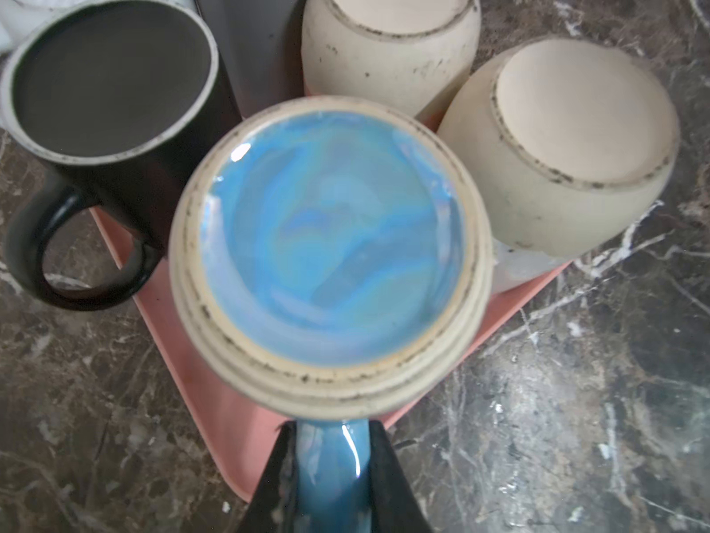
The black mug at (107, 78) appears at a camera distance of 10.5 cm.
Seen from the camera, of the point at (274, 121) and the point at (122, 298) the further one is the point at (122, 298).
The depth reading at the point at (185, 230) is 6.6 cm.
